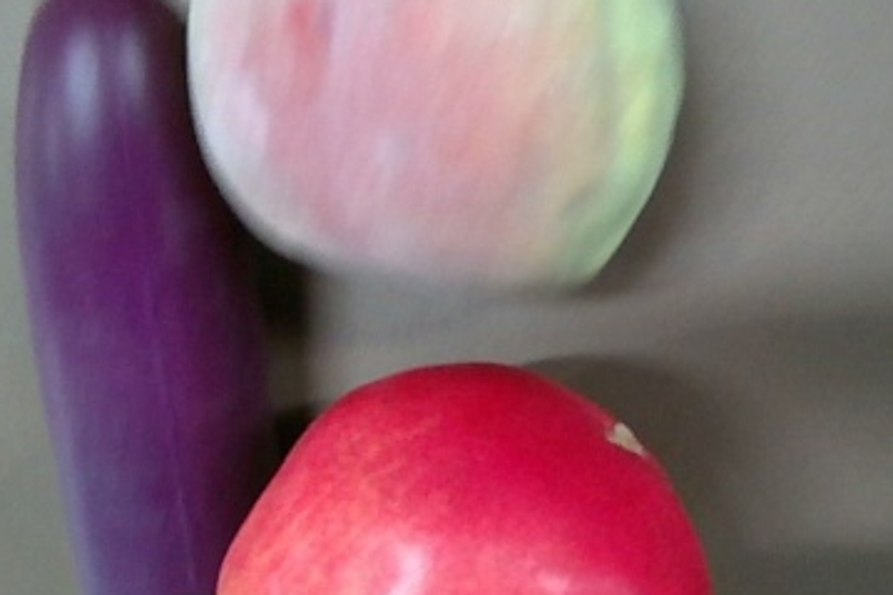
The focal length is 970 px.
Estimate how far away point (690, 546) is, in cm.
14.0
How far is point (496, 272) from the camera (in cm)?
14.5
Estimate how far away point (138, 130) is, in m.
0.159
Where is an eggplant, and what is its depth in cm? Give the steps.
Location: (138, 257)
Opposite edges: (30, 331), (260, 300)
Size in pixels = sqrt((260 - 30)^2 + (331 - 300)^2) = 232 px
Real size: about 4.1 cm
Depth = focal length * real size / size in pixels = 970 * 4.1 / 232 = 17.1 cm
